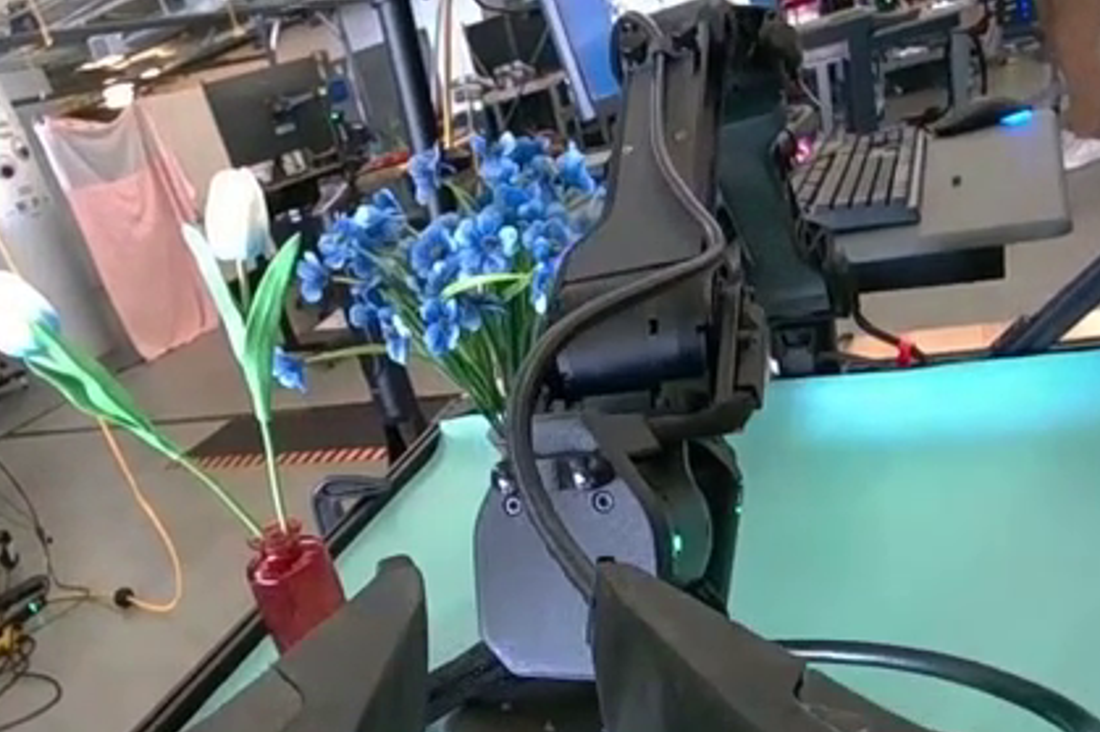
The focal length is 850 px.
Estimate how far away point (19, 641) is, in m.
2.692
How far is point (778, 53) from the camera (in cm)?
44.6
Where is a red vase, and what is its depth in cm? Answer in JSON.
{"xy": [297, 589], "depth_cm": 51.2}
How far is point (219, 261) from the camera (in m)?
0.464
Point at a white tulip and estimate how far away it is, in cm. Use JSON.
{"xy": [3, 305], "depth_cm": 38.8}
